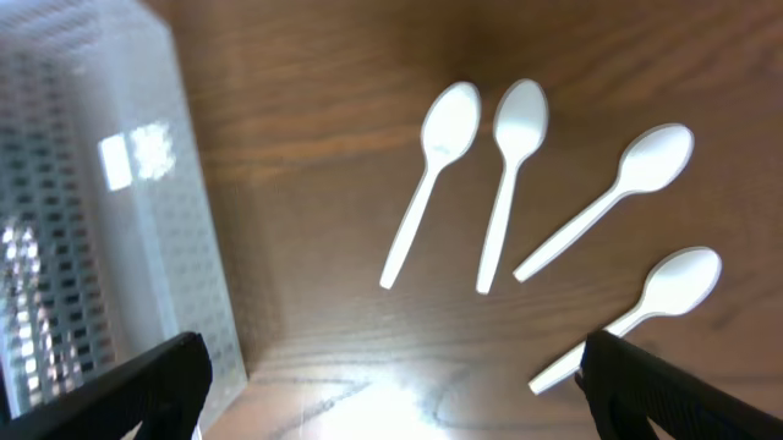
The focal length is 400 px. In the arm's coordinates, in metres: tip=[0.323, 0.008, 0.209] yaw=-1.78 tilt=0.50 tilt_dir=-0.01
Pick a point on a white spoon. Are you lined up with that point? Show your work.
White spoon: at (449, 128)
Going straight down, the gripper lands at: (419, 278)
Gap right in the picture ~ 0.023 m
Gap up in the picture ~ 0.115 m
Picture right, in the arm's axes = (cos(yaw), sin(yaw)) = (cos(-1.78), sin(-1.78)) = (-0.208, -0.978)
Picture up, in the arm's axes = (-sin(yaw), cos(yaw)) = (0.978, -0.208)
Move = gap right * picture right + gap up * picture up = 0.023 * (-0.208, -0.978) + 0.115 * (0.978, -0.208) = (0.108, -0.046) m
Goal = tip + move = (0.323, 0.008) + (0.108, -0.046) = (0.431, -0.038) m
Distance to move = sqrt(0.108**2 + (-0.046)**2) = 0.117 m
Lined up (within 0.02 m)? 0.117 >= 0.02, so no
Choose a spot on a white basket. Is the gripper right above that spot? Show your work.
White basket: at (99, 154)
Going straight down, the gripper lands at: (419, 278)
Gap right in the picture ~ -0.276 m
Gap up in the picture ~ 0.102 m
Picture right, in the arm's axes = (cos(yaw), sin(yaw)) = (cos(-1.78), sin(-1.78)) = (-0.208, -0.978)
Picture up, in the arm's axes = (-sin(yaw), cos(yaw)) = (0.978, -0.208)
Move = gap right * picture right + gap up * picture up = -0.276 * (-0.208, -0.978) + 0.102 * (0.978, -0.208) = (0.157, 0.249) m
Goal = tip + move = (0.323, 0.008) + (0.157, 0.249) = (0.480, 0.257) m
Distance to move = sqrt(0.157**2 + 0.249**2) = 0.294 m
Lined up (within 0.02 m)? 0.294 >= 0.02, so no
